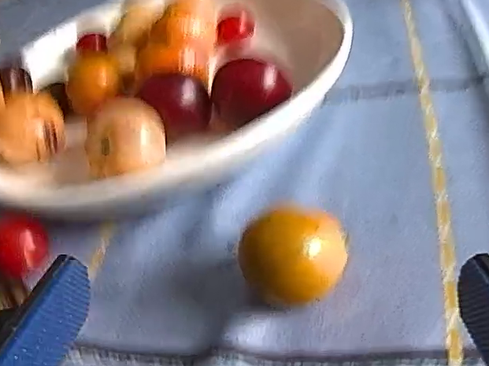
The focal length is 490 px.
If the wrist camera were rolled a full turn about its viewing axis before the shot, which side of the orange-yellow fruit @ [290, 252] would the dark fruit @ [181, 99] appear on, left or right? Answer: left
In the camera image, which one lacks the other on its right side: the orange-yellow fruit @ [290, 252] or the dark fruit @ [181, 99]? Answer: the orange-yellow fruit
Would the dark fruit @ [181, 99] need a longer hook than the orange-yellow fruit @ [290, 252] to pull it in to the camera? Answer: yes
